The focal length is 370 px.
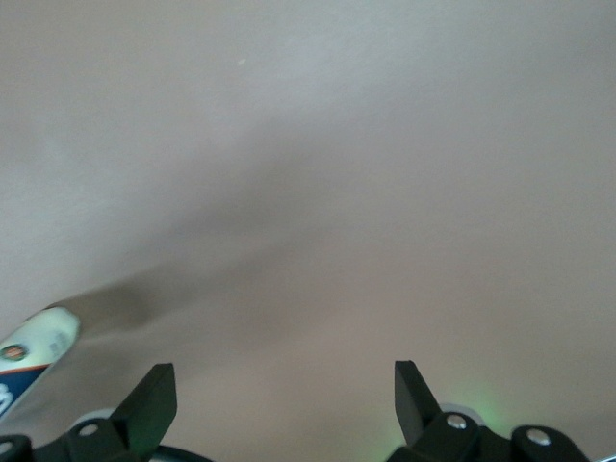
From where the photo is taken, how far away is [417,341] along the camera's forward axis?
0.629 metres

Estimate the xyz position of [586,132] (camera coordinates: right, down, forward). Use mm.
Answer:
(394, -143, 525)

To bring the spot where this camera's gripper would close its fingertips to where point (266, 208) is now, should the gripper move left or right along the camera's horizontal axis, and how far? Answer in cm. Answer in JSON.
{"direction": "left", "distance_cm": 5.3}

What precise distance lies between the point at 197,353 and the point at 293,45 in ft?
1.622

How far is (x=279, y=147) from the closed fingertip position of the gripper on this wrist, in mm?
397

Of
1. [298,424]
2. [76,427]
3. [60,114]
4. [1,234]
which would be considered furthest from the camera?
[298,424]

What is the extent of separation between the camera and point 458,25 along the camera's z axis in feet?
1.560

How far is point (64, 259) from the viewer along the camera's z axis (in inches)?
22.00

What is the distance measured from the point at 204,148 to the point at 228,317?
0.267 m

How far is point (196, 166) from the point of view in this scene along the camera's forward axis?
1.713 ft

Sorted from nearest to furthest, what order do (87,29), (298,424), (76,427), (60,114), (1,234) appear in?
(76,427) → (87,29) → (60,114) → (1,234) → (298,424)

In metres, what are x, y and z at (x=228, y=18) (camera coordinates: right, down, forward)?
(-0.103, -0.269, 0.464)

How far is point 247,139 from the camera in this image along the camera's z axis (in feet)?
1.681

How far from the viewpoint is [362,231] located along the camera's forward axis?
1.842 feet

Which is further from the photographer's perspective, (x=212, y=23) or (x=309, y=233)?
(x=309, y=233)

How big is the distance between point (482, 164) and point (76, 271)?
0.628 m

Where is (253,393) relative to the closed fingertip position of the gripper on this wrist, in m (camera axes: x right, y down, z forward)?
(-0.089, 0.222, 0.488)

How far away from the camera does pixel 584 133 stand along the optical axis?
0.526 m

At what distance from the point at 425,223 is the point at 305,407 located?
1.279 feet

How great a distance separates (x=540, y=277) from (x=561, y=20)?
0.370 m

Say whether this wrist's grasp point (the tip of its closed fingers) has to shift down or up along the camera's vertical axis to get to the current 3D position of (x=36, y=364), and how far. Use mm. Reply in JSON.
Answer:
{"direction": "down", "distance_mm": 115}

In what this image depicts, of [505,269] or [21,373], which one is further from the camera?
[505,269]

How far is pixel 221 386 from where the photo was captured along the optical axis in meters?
0.644

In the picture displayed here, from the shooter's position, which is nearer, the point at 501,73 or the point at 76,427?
the point at 76,427

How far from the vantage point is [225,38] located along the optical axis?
1.546 feet

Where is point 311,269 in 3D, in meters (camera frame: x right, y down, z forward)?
(0.002, 0.056, 0.578)

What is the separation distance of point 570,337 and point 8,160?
0.920 metres
